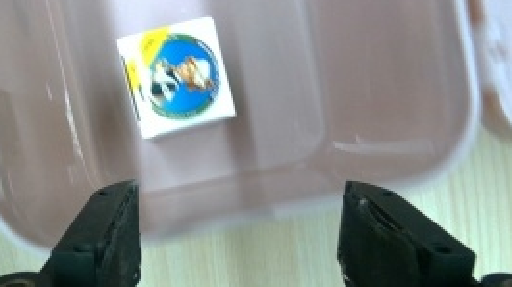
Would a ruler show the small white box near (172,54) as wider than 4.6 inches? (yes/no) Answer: No.
